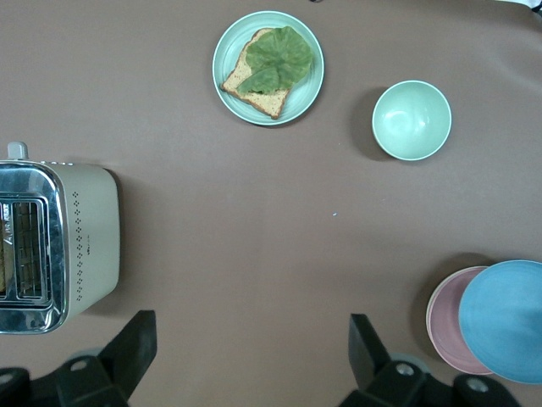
What's the z-distance of point [477, 248] from the camera? Round it.
62 centimeters.
What depth would a depth sensor at the camera report for point [176, 20]? Round it.
60 centimeters.
What distance separates point [445, 28] from the camera? Round it.
59 centimeters.
What distance separates point [263, 243] from the camera? Round it.
63 centimeters.
Point [338, 385] — depth? Round it.
65 centimeters.
What's the camera depth reading for point [277, 146]? Round it.
62 centimeters.
What's the distance between point [445, 28] and point [277, 146]? Round it.
37 centimeters.
Point [477, 248] is how far from point [176, 20]? Round it.
71 centimeters.
